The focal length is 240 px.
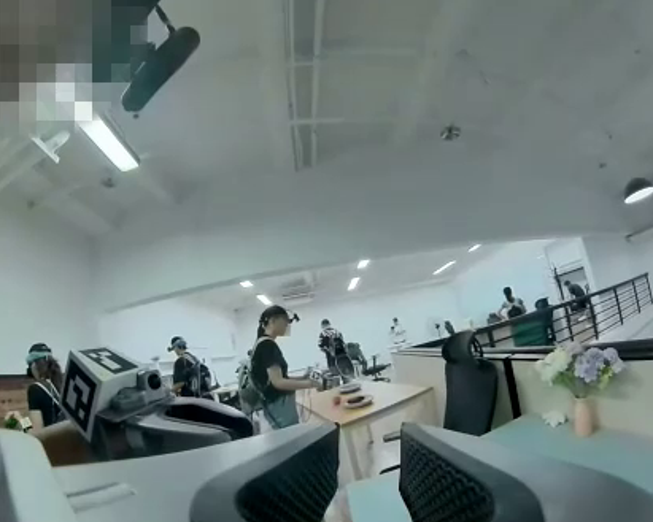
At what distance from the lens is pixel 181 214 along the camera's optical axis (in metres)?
2.81

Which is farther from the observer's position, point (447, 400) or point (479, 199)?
point (479, 199)

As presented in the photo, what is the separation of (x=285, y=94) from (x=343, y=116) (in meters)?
0.67

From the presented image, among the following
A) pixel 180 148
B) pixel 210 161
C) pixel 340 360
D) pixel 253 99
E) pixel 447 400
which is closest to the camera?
pixel 447 400

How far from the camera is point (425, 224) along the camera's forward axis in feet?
9.14

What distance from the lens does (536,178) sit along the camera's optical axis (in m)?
2.92

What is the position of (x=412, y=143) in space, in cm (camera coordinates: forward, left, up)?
(299.9, -108.7, 161.0)

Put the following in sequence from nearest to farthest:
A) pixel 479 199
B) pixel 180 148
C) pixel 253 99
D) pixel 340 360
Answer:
1. pixel 253 99
2. pixel 180 148
3. pixel 479 199
4. pixel 340 360

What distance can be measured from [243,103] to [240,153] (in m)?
0.61

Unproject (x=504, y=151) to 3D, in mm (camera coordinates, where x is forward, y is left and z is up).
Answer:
(2922, -2550, 1769)

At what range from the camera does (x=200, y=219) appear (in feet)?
9.16

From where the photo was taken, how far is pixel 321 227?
2774 mm

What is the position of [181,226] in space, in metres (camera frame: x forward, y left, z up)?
(2.769, 1.727, 0.456)

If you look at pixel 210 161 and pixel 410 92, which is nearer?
pixel 410 92

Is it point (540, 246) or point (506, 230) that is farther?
point (540, 246)

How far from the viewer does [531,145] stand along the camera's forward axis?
2.75m

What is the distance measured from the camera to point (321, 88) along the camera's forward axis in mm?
2049

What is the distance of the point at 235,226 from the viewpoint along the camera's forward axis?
2.77 m

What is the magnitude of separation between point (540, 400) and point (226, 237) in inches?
118.67

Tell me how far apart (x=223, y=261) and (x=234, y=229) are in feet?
1.25

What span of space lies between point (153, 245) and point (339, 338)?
308.4cm

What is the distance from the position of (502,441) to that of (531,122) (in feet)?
12.32

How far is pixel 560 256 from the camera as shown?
3672 millimetres
